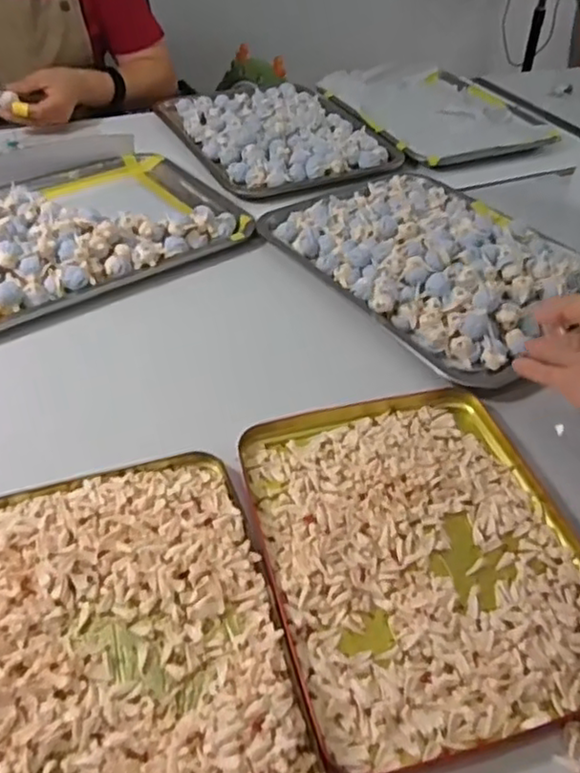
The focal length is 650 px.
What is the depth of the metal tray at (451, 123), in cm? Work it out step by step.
Edges: (318, 85), (556, 137)
Real size ≈ 38.8 cm
Size in pixels = sqrt((556 - 318)^2 + (137 - 85)^2) = 244 px
Distance = focal length * real size / size in pixels = 650 * 38.8 / 244 = 103.4 cm
